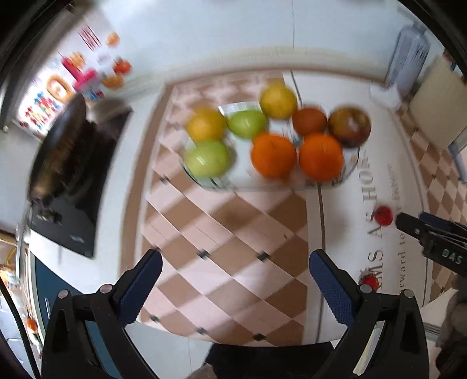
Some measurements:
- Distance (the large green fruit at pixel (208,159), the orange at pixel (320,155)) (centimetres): 14.3
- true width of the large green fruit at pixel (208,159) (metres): 0.060
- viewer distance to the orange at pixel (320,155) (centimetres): 20.0
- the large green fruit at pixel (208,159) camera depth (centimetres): 22.7
